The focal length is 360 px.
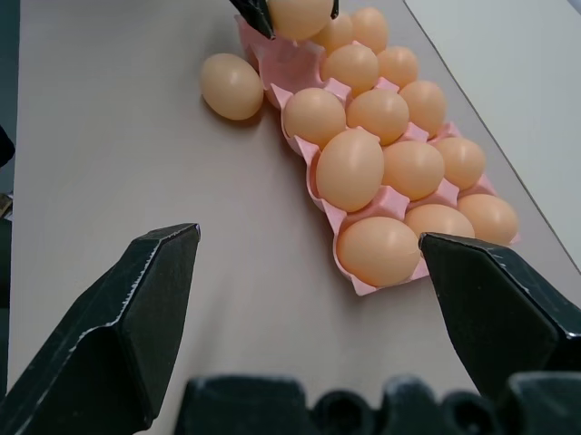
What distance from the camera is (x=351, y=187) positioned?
0.194 metres

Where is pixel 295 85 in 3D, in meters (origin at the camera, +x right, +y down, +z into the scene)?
(0.007, -0.097, 0.262)

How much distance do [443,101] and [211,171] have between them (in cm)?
17.0

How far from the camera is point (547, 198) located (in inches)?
11.82

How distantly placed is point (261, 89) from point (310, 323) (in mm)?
154

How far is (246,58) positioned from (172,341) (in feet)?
0.795

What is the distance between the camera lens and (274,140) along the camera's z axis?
0.254 metres

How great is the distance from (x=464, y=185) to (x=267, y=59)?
0.160 meters

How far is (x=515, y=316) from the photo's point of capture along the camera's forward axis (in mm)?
65

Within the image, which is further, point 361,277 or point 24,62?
point 24,62

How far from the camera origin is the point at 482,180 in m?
0.245

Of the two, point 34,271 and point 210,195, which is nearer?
point 34,271

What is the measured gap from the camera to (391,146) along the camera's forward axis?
22.8cm

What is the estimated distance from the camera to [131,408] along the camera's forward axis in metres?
0.063

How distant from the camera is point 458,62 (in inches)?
14.80

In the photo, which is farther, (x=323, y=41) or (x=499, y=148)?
(x=499, y=148)

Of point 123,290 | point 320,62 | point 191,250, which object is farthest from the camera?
point 320,62

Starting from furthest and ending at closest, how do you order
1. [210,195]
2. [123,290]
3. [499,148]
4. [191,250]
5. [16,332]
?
[499,148] > [210,195] > [16,332] > [191,250] > [123,290]

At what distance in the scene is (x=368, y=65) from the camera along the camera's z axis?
24.9cm

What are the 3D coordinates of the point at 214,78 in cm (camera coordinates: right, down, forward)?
(-4.6, -8.9, 22.7)

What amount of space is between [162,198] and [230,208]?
4.0 cm

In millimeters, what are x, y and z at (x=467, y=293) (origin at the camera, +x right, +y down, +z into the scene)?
(40, 17, 80)

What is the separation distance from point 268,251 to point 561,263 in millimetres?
225
